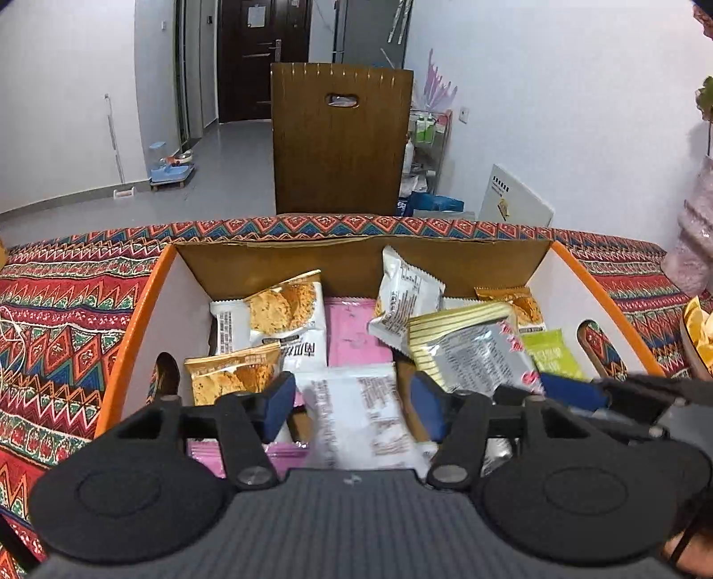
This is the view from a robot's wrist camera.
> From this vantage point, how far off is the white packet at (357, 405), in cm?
The camera is 17.1 centimeters from the white packet at (357, 405).
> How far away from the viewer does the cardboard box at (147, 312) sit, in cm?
Roughly 16.4 centimeters from the viewpoint.
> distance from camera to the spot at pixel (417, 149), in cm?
Depth: 166.6 centimeters.
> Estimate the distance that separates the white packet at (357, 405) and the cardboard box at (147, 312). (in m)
~0.130 meters
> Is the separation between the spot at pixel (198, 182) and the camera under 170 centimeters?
no
